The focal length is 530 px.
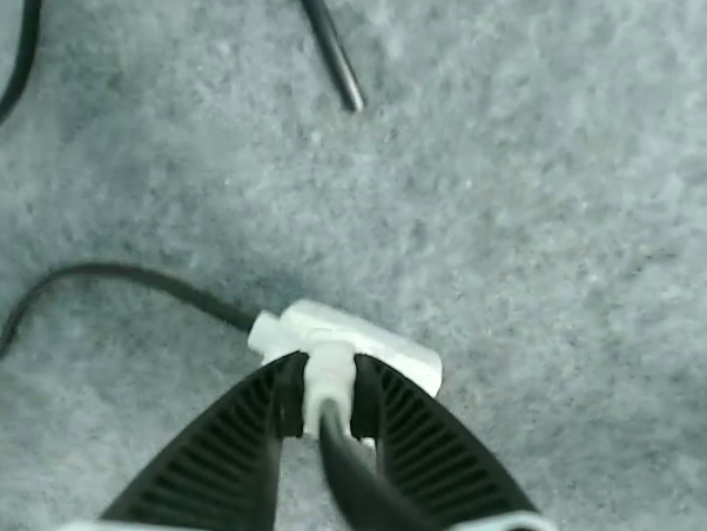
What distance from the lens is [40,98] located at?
0.161 metres

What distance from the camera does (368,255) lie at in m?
0.152

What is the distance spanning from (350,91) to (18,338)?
0.500 ft

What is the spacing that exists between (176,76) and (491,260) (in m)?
0.100

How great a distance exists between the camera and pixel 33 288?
7.33 inches

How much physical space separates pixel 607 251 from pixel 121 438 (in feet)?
0.588

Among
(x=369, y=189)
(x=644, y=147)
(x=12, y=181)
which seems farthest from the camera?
(x=12, y=181)

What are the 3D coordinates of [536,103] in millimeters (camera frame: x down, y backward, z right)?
(-39, -127, 44)

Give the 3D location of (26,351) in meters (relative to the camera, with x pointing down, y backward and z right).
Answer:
(0.032, -0.197, -0.119)

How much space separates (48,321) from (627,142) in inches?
7.48

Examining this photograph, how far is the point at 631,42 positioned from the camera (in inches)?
4.64

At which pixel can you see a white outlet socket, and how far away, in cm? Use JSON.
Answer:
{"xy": [385, 347], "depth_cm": 14.8}

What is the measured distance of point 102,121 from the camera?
0.159 m

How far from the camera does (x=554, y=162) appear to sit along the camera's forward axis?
0.130m

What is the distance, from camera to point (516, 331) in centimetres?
14.8

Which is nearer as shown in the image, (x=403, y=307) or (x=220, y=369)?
(x=403, y=307)

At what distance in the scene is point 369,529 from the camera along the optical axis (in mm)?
77

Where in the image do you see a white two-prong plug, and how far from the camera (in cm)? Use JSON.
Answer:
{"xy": [328, 389], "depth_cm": 11.4}

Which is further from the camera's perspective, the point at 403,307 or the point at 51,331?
the point at 51,331
